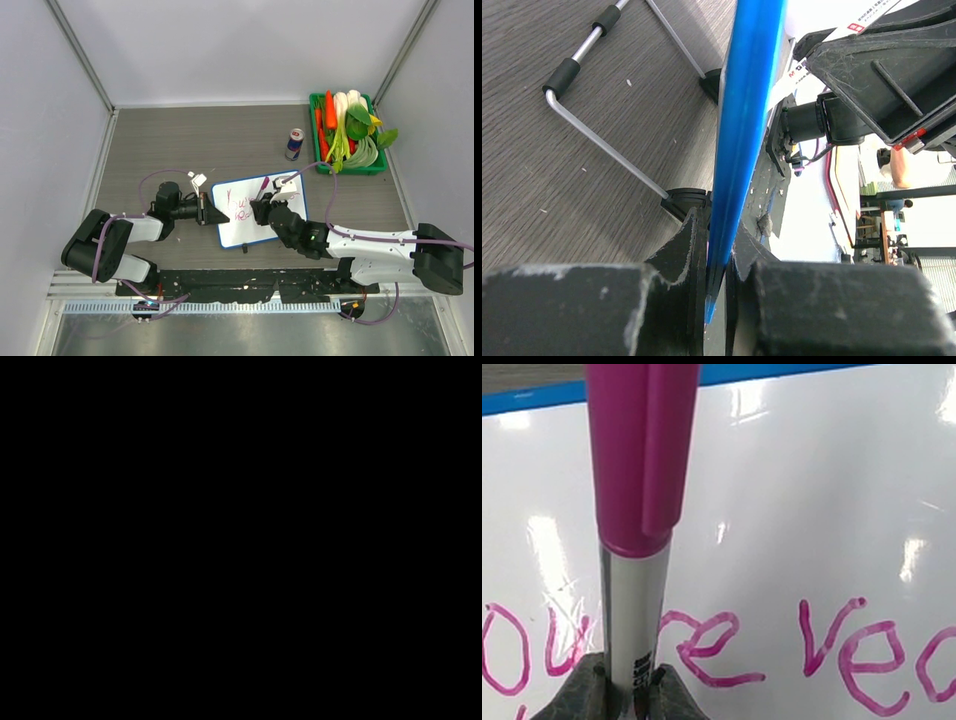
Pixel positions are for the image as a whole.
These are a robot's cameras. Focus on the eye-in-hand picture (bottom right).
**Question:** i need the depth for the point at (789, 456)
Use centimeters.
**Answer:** around 15.5 cm

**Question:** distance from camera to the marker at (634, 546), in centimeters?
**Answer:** around 7.2 cm

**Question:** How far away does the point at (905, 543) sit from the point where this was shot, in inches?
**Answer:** around 6.0 in

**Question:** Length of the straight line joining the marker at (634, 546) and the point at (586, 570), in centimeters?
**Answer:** around 10.7 cm

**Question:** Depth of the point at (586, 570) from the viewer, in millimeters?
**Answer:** around 175 mm

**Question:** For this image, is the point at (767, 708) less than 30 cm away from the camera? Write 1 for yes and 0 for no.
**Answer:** 1

